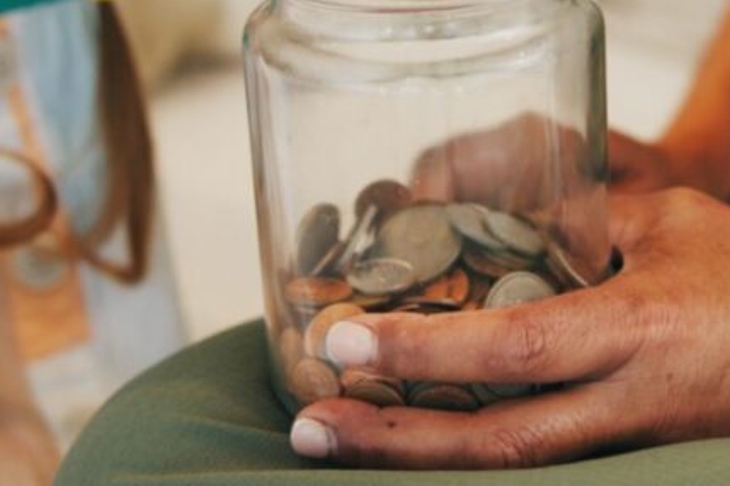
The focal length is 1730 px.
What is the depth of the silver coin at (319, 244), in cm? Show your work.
Endpoints: (322, 202), (315, 275)
Real size ≈ 3.2 cm
Apparent size = √((322 - 315)² + (275 - 202)²) = 73 px
Depth = focal length · real size / apparent size = 1730 · 3.2 / 73 = 75.8 cm
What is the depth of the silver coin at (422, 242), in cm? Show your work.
Endpoints: (374, 248), (462, 248)
Real size ≈ 3.7 cm
Apparent size = 462 - 374 = 88 px
Depth = focal length · real size / apparent size = 1730 · 3.7 / 88 = 72.7 cm
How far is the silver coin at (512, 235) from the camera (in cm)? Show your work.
Endpoints: (480, 210), (542, 251)
Real size ≈ 3.2 cm
Apparent size = √((542 - 480)² + (251 - 210)²) = 74 px
Depth = focal length · real size / apparent size = 1730 · 3.2 / 74 = 74.8 cm
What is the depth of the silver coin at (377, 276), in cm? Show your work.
Endpoints: (345, 280), (417, 273)
Real size ≈ 3.0 cm
Apparent size = √((417 - 345)² + (280 - 273)²) = 72 px
Depth = focal length · real size / apparent size = 1730 · 3.0 / 72 = 72.1 cm
